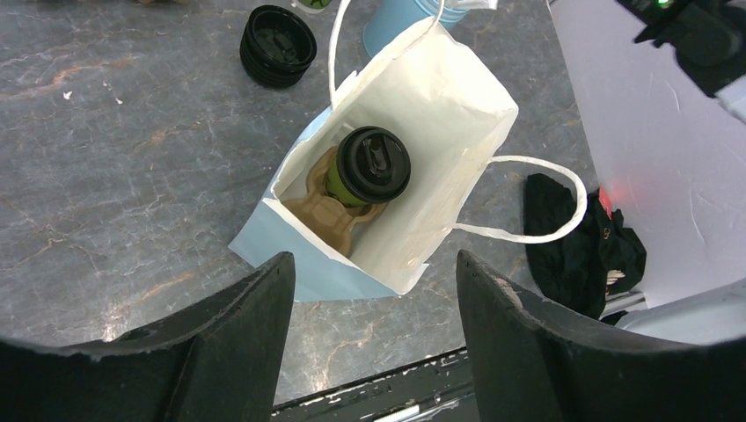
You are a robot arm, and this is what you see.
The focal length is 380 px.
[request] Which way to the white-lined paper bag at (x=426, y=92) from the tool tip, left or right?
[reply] Right
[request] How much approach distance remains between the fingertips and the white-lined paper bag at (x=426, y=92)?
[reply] Around 25.6 cm
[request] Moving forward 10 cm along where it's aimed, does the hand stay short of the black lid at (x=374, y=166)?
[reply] Yes
